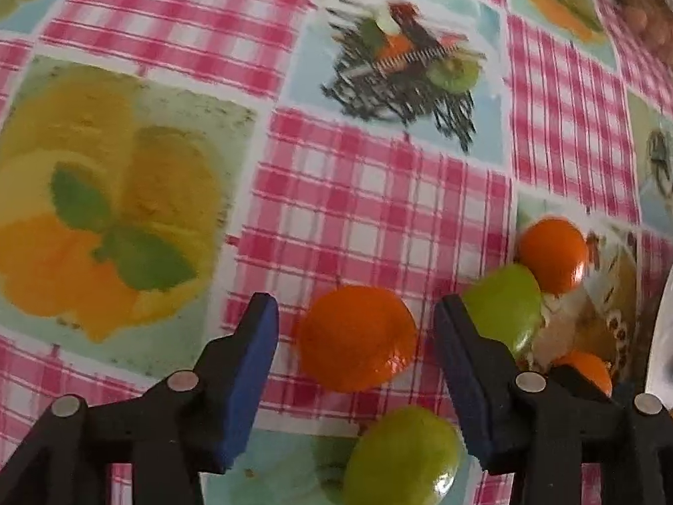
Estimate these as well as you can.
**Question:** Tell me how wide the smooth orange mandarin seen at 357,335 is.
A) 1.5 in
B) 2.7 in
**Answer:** A

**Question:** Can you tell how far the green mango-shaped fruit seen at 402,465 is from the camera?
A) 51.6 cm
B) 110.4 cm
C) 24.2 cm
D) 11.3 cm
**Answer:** D

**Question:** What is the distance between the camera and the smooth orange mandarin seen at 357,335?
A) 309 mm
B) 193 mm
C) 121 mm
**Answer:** C

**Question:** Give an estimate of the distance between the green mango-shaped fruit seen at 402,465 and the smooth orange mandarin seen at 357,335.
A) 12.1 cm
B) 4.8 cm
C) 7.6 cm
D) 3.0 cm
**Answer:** B

